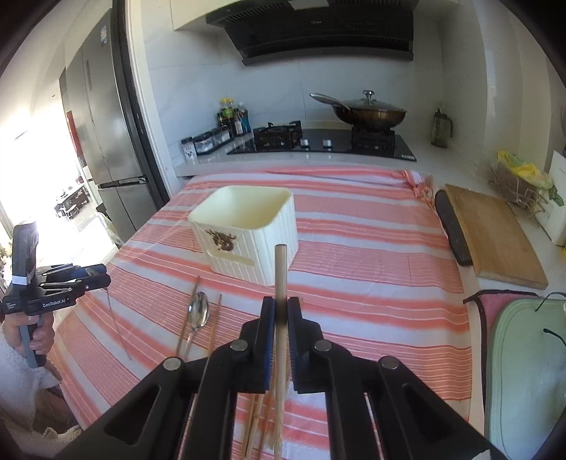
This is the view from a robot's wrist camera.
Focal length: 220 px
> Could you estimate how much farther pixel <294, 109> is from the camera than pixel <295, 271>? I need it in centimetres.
68 centimetres
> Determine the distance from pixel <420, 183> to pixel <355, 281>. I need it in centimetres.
42 centimetres
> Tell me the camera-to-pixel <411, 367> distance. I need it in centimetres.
22 centimetres
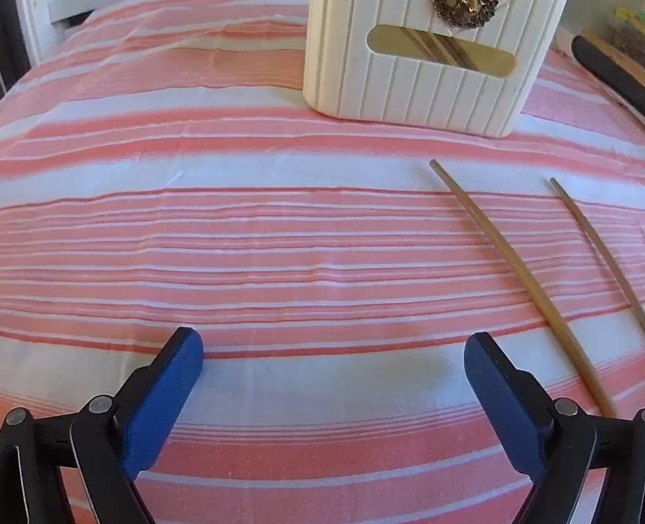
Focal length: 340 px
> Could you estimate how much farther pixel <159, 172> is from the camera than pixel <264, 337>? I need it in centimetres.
4 centimetres
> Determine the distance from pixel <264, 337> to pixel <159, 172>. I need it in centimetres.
11 centimetres
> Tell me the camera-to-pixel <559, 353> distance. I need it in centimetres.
12 centimetres
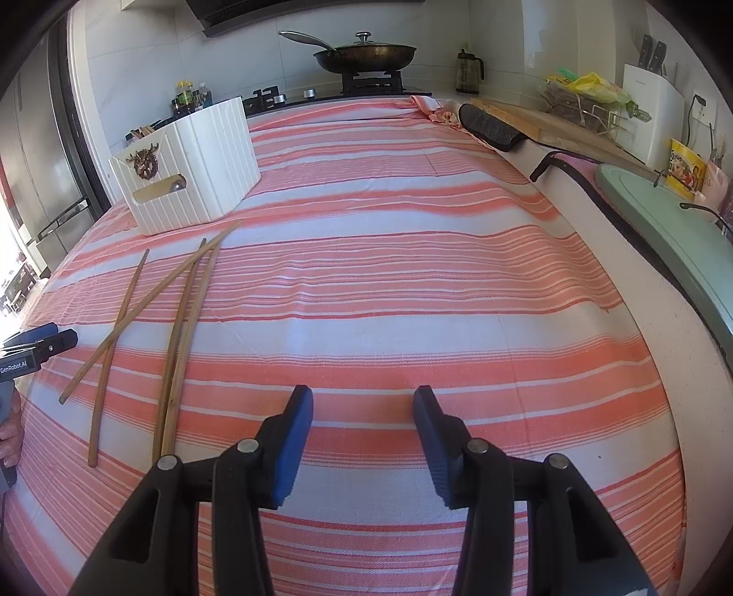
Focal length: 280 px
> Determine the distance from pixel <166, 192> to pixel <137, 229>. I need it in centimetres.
13 centimetres
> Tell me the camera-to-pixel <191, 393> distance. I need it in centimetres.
14 centimetres
